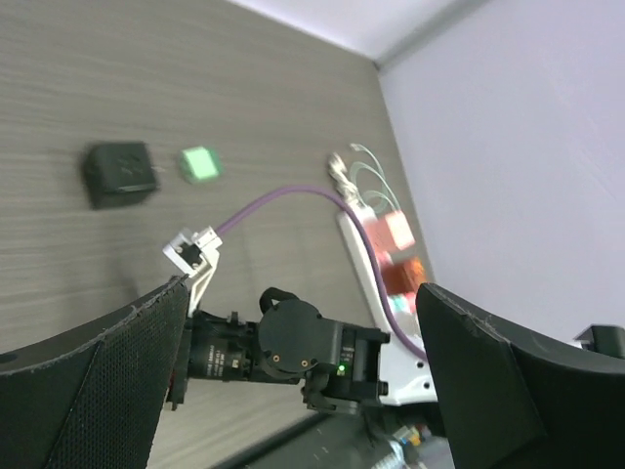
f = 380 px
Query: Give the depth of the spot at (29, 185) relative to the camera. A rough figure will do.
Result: About 39 cm from the camera.
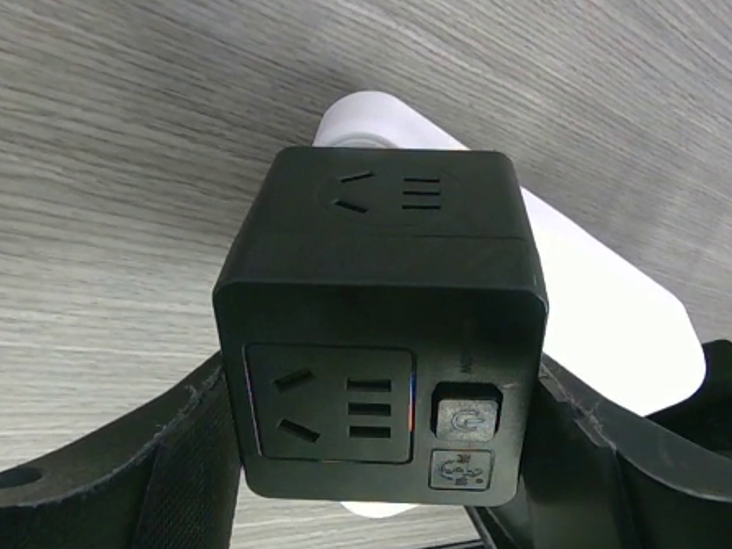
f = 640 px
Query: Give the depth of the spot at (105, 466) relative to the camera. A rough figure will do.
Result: About 8 cm from the camera.
